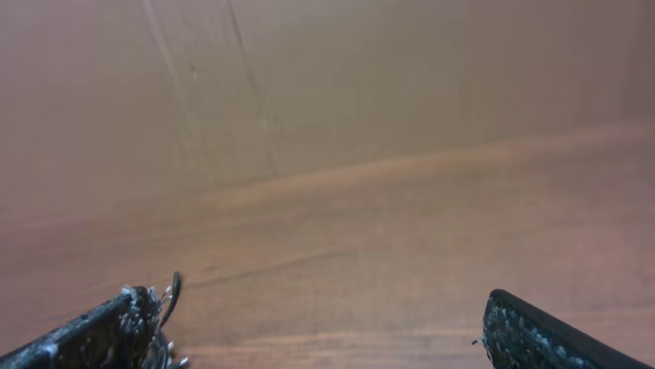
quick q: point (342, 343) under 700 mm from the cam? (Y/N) Y
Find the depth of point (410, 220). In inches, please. about 17.2 in
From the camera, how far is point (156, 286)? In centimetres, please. about 42.6 cm
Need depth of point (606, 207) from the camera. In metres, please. about 0.376 m
